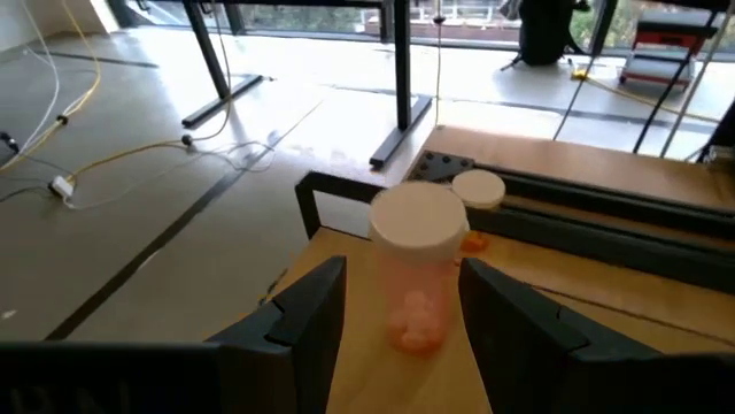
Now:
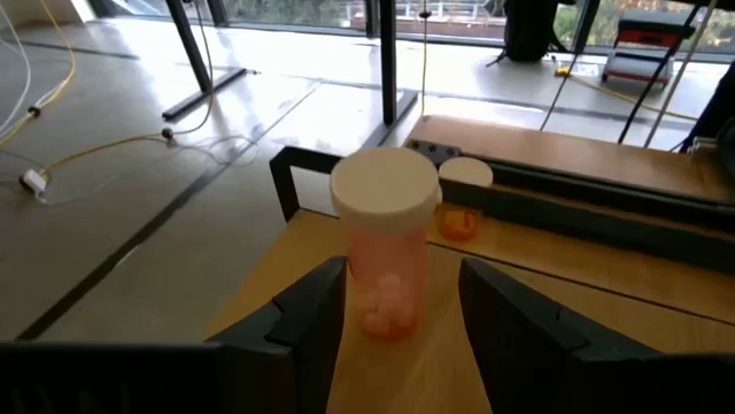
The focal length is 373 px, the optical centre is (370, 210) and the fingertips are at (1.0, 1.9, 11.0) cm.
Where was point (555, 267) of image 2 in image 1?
[566, 279]
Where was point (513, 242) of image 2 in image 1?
[525, 255]
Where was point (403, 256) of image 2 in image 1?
[433, 283]
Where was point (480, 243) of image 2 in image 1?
[492, 254]
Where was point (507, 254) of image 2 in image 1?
[518, 267]
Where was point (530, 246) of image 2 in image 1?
[540, 260]
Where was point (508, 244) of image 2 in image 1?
[519, 257]
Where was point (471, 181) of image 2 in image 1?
[484, 196]
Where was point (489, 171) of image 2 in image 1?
[502, 185]
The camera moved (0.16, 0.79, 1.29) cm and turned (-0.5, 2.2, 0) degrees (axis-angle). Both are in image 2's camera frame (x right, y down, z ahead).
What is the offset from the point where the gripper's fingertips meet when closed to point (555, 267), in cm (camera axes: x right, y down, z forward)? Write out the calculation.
In image 1: (566, 279)
Lens distortion: small
Without the rotation = (566, 279) rotated by (0.5, -2.2, 0) degrees = (548, 274)
Shift in x = 548 - 555 = -7 px, too small to triangulate
Depth: about 32.4 cm
Right of the camera = (x - centre x) * depth / focal length = (555 - 370) * 32.4 / 373 = 16.1 cm
Down from the camera = (y - centre y) * depth / focal length = (267 - 210) * 32.4 / 373 = 5.0 cm
Offset = (right, down, depth) - fingertips = (16.1, 5.0, 32.4) - (1.0, 1.9, 11.0) = (15.1, 3.1, 21.4) cm
Would the fingertips close on that exact spot? no
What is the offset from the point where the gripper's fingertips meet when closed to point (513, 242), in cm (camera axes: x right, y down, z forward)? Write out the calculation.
In image 1: (525, 255)
Lens distortion: small
Without the rotation = (525, 255) rotated by (0.5, -2.2, 0) degrees = (508, 251)
Shift in y = 251 - 242 = 9 px, too small to triangulate
Depth: about 34.6 cm
Right of the camera: about 13.4 cm
Down from the camera: about 2.9 cm
Offset = (right, down, depth) - fingertips = (13.4, 2.9, 34.6) - (1.0, 1.9, 11.0) = (12.4, 1.0, 23.6) cm
Would the fingertips close on that exact spot? no
